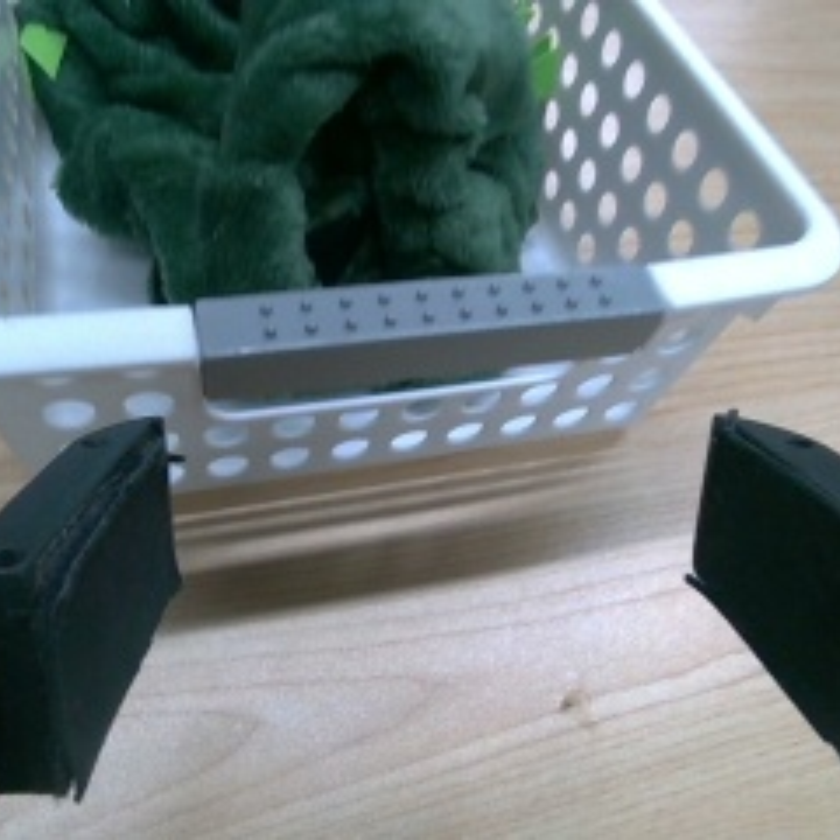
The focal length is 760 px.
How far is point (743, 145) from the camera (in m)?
0.164
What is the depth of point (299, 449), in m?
0.170
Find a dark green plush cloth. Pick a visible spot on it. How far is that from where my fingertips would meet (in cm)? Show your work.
Where the fingertips would meet: at (422, 470), depth ≈ 11.4 cm
Dark green plush cloth: at (299, 138), depth ≈ 14.6 cm
Ahead = object depth - fingertip depth = 14.6 - 11.4 = 3.2 cm
Right of the fingertips ≈ -2.1 cm
Down from the fingertips ≈ -6.2 cm
Straight-line distance = sqrt(ahead^2 + right^2 + down^2) = sqrt(3.2^2 + (-2.1)^2 + (-6.2)^2) = 7.3 cm
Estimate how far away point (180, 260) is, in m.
0.167
